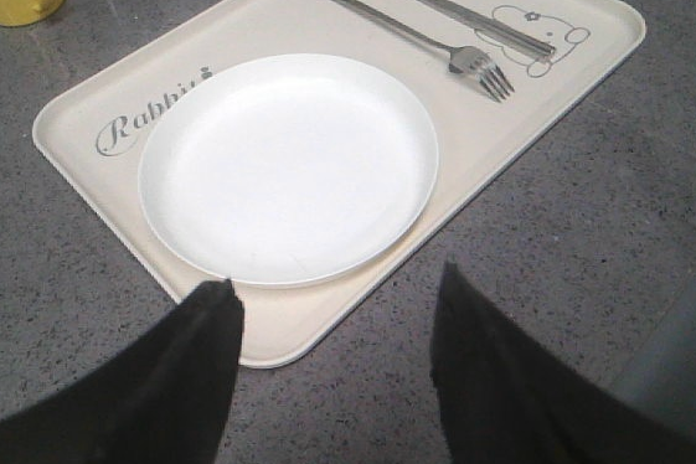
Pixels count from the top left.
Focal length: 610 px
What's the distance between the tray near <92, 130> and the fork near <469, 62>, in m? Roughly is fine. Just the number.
0.27

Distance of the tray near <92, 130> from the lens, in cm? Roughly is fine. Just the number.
43

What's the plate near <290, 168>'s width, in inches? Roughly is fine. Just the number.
7

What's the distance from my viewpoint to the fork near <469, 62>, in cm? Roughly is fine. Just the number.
44

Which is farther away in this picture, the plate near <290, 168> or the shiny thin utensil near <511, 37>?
shiny thin utensil

